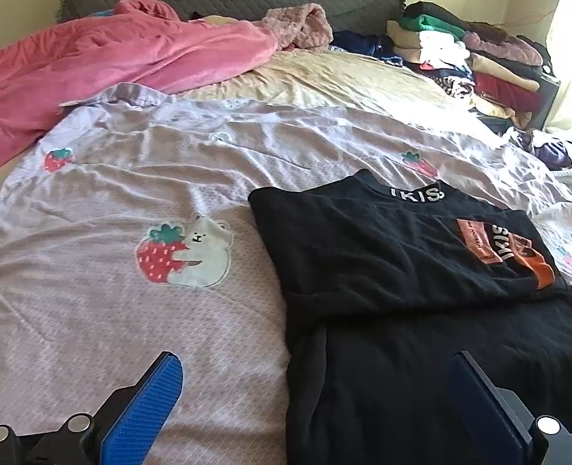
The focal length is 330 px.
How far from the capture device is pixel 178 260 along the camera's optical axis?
28.1 centimetres

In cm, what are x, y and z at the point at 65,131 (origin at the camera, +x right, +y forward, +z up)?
(-39.5, 46.6, 19.1)

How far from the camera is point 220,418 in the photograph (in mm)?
171

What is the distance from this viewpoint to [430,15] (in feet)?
4.561

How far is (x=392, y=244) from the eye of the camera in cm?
28.7

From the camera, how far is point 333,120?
55.9 centimetres

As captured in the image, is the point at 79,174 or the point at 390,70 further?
the point at 390,70

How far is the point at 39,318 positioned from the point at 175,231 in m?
0.155

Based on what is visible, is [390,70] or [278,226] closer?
[278,226]

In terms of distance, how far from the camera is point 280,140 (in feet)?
1.506

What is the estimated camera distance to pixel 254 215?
0.320 meters

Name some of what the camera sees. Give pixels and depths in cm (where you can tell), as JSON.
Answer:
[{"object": "pink blanket", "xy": [48, 78]}, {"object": "lilac strawberry quilt", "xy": [101, 327], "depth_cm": 21.8}, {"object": "black shirt", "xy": [392, 258], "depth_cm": 27.6}]

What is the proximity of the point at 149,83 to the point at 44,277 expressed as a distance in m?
0.580

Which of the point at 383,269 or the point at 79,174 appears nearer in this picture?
the point at 383,269

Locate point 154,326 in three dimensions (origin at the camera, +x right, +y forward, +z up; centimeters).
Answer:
(-10.0, 22.4, -6.8)

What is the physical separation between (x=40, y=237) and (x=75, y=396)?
0.192 m

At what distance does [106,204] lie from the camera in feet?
1.083

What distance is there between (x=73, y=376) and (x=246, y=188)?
261 millimetres
